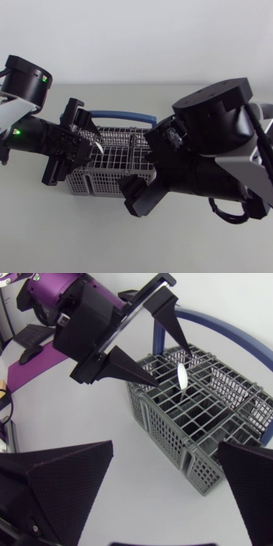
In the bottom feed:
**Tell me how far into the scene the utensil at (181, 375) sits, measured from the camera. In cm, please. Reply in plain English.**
The utensil at (181, 375) is at a depth of 21.3 cm.

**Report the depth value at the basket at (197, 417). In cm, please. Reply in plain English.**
The estimated depth of the basket at (197, 417) from the camera is 19.5 cm.

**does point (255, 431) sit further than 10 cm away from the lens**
yes

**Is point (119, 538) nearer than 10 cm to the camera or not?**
no

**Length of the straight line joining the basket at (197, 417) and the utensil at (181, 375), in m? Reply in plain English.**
A straight line from the basket at (197, 417) to the utensil at (181, 375) would be 0.058 m long.

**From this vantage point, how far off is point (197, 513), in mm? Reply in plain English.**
The depth of point (197, 513) is 221 mm.

